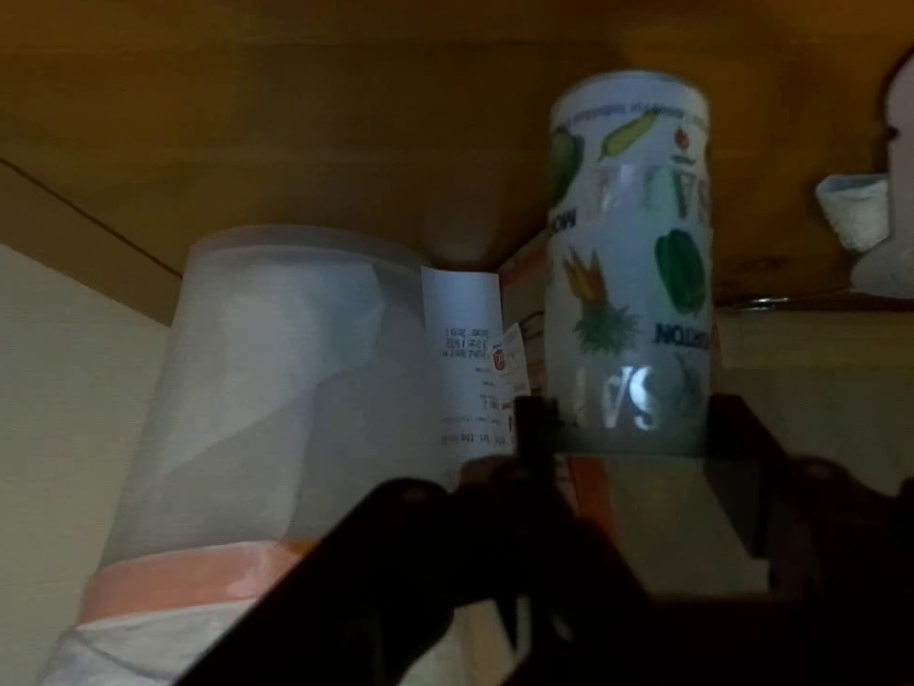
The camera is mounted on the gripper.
Estimate depth: the container. I need it in centimetres. A rough figure will do. Write numbers in words.
=> sixteen centimetres
Can the hand, opened 9 centimetres, get around the container? (yes/no)
=> yes
Next: overall length of the container. I need it in centimetres. A rough figure will do. Write numbers in words.
=> nine centimetres
